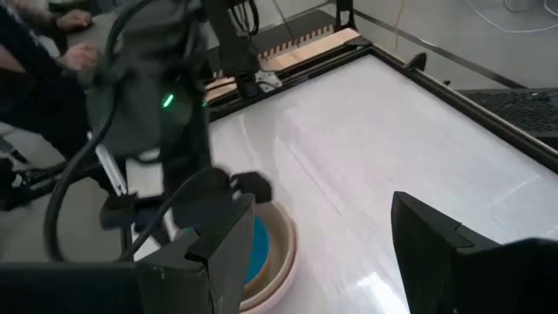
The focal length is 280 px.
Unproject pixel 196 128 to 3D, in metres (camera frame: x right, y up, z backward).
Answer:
(-0.086, 0.031, -0.291)

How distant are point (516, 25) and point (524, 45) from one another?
346 mm

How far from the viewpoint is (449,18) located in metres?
2.76

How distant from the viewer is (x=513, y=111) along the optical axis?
0.94 metres

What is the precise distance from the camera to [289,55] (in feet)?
3.08

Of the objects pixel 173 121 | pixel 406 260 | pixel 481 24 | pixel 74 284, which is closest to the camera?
pixel 74 284

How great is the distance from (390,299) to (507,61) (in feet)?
8.37

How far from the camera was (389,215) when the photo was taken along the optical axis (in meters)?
0.49

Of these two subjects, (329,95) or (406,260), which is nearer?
(406,260)

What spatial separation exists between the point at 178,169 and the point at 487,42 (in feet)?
9.75

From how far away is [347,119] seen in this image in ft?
2.27

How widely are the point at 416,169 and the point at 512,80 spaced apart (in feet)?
6.90

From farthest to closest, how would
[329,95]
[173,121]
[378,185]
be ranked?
[329,95] > [378,185] > [173,121]

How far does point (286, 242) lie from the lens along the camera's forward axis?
389 mm

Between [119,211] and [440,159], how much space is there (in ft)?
1.80

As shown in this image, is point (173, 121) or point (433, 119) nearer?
point (173, 121)

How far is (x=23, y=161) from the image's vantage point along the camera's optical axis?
2424 mm

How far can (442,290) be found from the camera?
69 mm

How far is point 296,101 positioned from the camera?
785 millimetres

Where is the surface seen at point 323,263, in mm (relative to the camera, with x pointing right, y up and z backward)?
(72, -173, -463)

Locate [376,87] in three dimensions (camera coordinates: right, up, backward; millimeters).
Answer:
(256, 189, -751)

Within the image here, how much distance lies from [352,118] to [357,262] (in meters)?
0.36

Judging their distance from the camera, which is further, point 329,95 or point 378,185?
point 329,95
